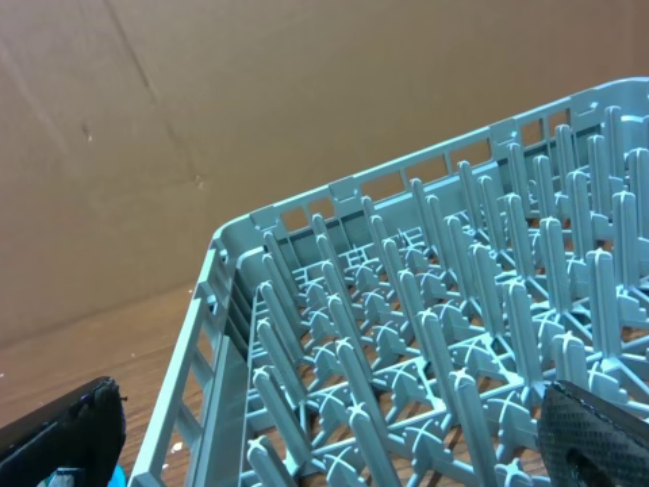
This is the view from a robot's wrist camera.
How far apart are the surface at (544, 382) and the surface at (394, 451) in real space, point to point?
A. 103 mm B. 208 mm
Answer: A
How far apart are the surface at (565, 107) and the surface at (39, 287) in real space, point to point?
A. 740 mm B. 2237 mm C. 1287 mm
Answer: A
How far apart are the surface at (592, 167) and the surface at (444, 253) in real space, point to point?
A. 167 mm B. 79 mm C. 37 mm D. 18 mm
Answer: A
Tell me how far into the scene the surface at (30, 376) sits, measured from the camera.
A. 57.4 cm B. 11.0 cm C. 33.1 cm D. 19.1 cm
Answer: A
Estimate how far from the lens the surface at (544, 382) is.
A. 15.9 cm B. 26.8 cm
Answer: B
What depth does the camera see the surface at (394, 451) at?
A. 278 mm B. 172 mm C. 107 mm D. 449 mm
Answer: A
